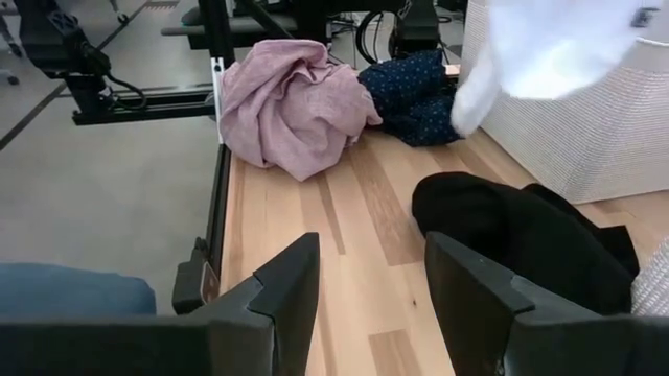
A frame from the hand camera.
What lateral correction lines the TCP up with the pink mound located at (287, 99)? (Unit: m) 0.082 to the left
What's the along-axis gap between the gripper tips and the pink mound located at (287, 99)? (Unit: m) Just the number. 0.393
